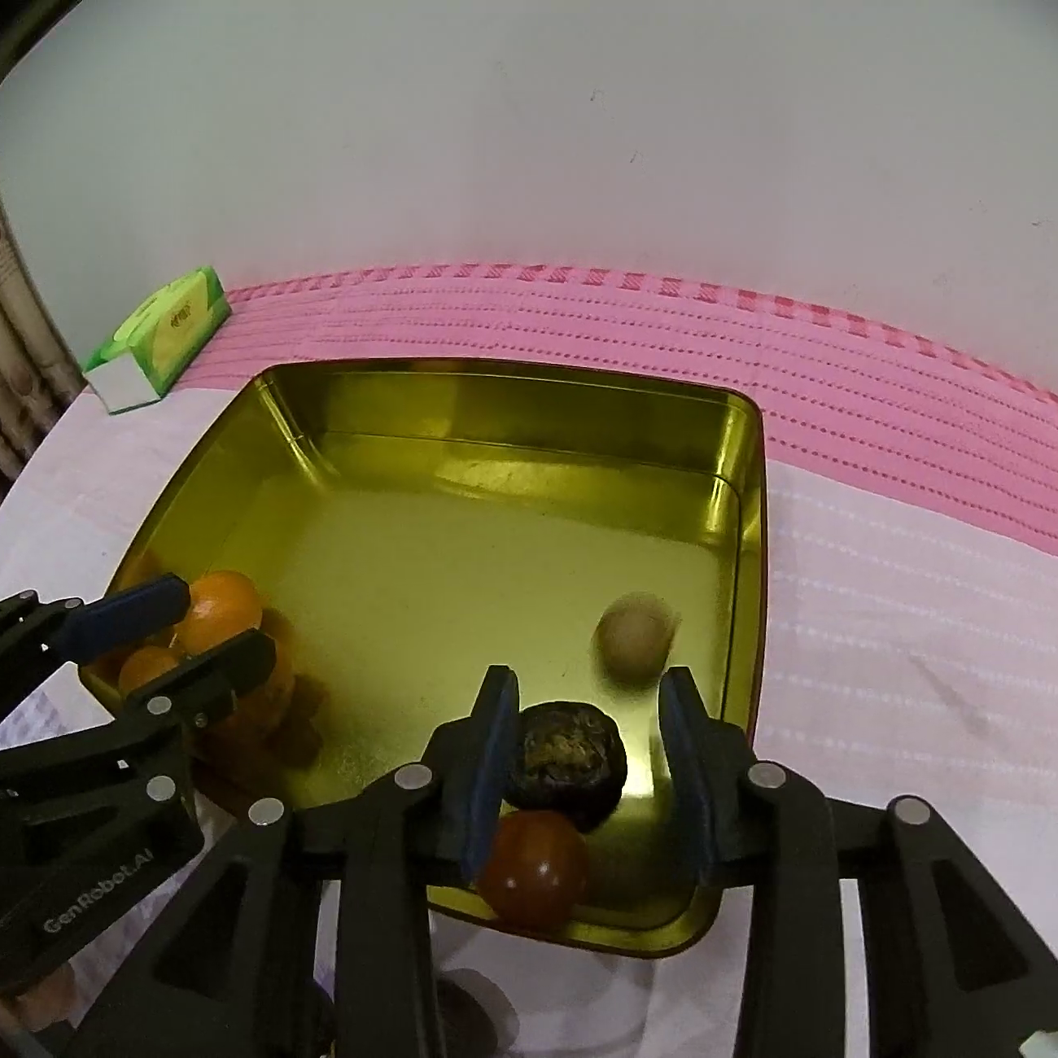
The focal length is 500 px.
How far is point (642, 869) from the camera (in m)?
0.130
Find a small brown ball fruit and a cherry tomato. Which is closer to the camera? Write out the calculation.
Small brown ball fruit: at (637, 630), depth ~ 16.1 cm
Cherry tomato: at (533, 880), depth ~ 9.3 cm
Compare the depths: 9.3 < 16.1
Answer: cherry tomato
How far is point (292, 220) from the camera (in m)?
0.320
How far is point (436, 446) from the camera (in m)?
0.229
